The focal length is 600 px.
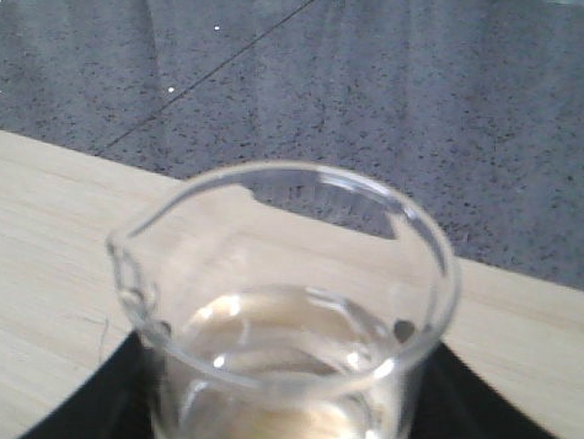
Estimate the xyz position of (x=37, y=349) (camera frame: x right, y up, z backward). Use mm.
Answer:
(-63, -32, -150)

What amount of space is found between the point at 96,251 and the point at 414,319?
0.10 metres

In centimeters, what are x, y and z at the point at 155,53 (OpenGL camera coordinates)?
(-8.4, 10.2, -36.6)

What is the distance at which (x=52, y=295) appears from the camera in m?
0.17

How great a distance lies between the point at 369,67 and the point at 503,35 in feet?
0.33

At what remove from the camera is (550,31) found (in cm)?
38.2

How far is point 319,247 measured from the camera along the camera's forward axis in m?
0.19

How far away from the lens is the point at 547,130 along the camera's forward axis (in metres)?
0.28

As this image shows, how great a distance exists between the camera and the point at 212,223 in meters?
0.20

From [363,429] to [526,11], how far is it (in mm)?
380

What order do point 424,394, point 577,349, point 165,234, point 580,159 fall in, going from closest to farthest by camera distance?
point 424,394 → point 577,349 → point 165,234 → point 580,159

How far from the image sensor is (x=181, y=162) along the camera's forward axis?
0.26 m

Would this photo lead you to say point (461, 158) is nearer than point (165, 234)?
No

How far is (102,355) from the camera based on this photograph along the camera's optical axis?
0.487 ft

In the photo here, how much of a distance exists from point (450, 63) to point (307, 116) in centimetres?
10.4

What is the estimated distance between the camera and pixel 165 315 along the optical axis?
15.8 cm

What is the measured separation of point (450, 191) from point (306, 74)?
0.13m

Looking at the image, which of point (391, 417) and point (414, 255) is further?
point (414, 255)

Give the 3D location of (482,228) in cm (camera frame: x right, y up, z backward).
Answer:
(6.8, -0.3, -21.6)

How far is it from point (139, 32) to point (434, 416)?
362 millimetres

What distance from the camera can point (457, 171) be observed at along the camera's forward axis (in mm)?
248

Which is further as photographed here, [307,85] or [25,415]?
[307,85]

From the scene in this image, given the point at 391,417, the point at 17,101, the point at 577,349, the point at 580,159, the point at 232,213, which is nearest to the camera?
the point at 391,417
